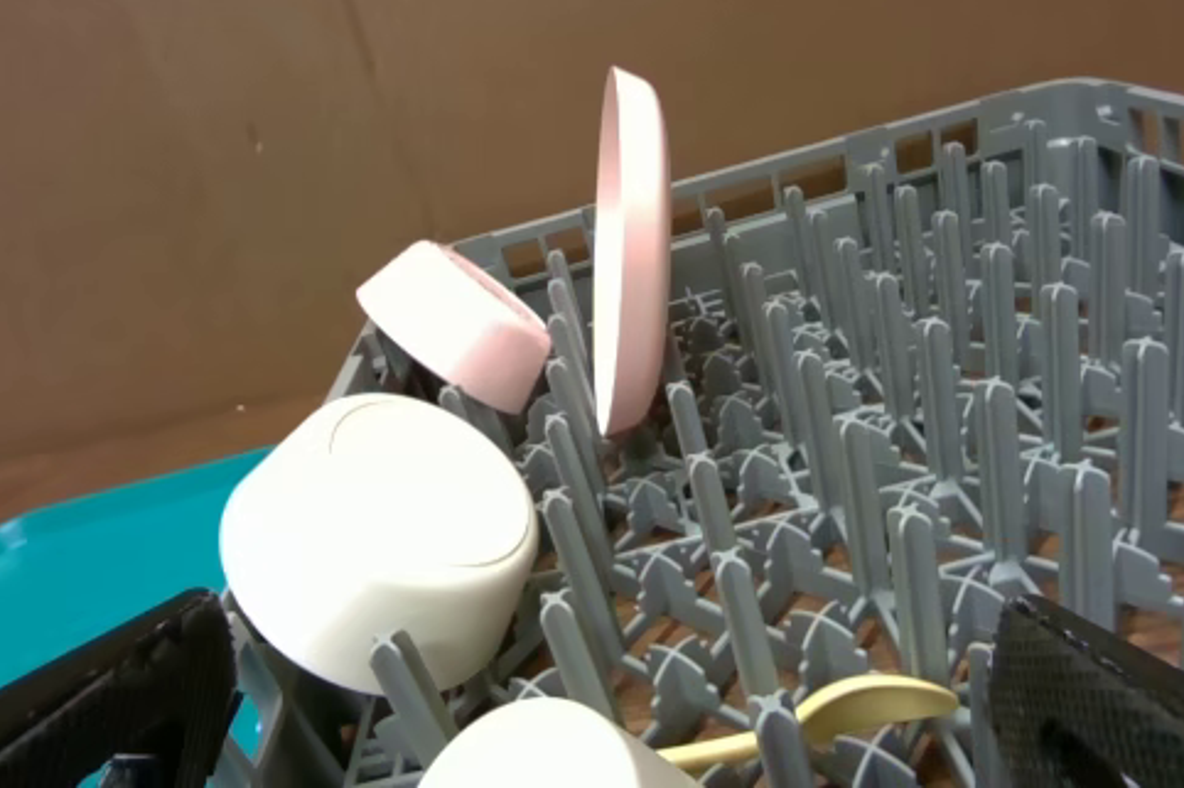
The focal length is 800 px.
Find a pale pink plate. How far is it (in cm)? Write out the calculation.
Position in the image: (634, 170)
Edges: (627, 429), (637, 78)
Size in the image = sqrt((637 - 627)^2 + (429 - 78)^2) = 351 px
True size ≈ 15.8 cm
Distance = focal length * true size / size in the image = 800 * 15.8 / 351 = 36.0 cm
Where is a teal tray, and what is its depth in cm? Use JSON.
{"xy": [94, 556], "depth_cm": 51.5}
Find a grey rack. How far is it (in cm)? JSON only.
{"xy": [1050, 403], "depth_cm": 35.3}
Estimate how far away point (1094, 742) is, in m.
0.076
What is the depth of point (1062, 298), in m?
0.334
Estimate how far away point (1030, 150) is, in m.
0.536
